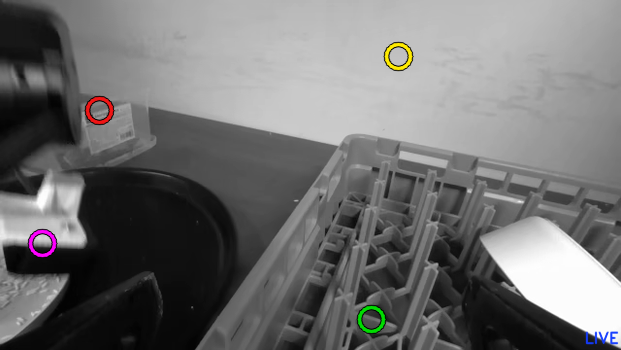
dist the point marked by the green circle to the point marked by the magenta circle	244 millimeters.
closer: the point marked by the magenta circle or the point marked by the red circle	The point marked by the magenta circle.
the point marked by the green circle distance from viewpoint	267 millimeters.
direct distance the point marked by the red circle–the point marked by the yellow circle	482 millimeters.
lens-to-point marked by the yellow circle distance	544 millimeters.
